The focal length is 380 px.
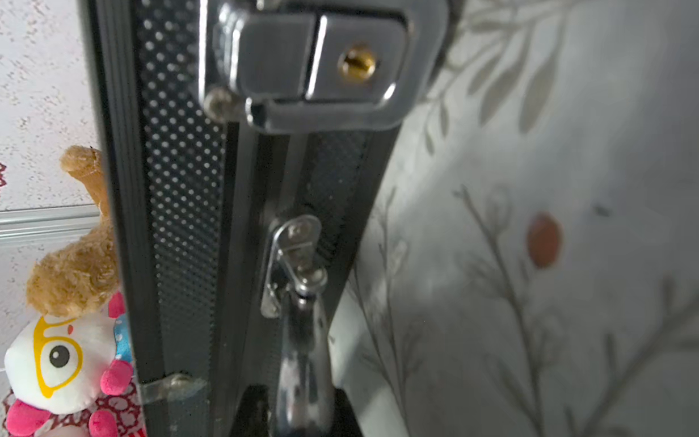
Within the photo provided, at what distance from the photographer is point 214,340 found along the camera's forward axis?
116mm

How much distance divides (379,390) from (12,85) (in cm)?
51.4

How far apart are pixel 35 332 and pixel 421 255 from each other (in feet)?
1.63

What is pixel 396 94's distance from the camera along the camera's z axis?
0.244 feet

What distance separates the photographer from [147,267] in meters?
0.09

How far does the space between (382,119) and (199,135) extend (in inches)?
1.44

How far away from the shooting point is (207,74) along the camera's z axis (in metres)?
0.06

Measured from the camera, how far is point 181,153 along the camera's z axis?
73 millimetres

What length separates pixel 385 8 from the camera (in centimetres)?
6.5

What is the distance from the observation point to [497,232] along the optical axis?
0.233ft

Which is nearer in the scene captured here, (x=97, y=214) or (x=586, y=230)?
(x=586, y=230)

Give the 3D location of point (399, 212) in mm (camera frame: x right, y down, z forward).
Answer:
(11, -2, 95)

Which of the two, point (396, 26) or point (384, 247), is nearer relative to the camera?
point (396, 26)

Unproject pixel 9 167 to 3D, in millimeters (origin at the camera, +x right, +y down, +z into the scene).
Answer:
(-465, -65, 456)

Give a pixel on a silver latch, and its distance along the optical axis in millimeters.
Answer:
(320, 38), 61 millimeters

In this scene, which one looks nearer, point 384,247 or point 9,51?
point 384,247

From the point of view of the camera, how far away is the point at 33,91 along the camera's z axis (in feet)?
1.30

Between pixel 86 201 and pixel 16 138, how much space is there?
0.480ft
